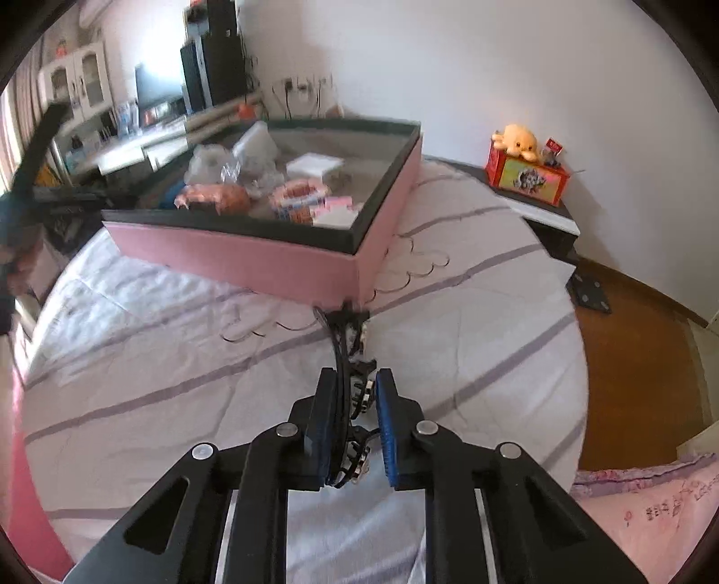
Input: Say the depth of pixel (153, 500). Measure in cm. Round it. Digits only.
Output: 4
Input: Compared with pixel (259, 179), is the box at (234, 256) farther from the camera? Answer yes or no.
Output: no
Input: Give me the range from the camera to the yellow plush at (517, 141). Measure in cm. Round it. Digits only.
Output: 76
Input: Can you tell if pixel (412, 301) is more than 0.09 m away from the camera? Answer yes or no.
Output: yes
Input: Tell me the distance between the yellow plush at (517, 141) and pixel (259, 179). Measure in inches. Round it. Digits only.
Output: 40
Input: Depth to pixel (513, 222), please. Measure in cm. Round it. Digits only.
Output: 23
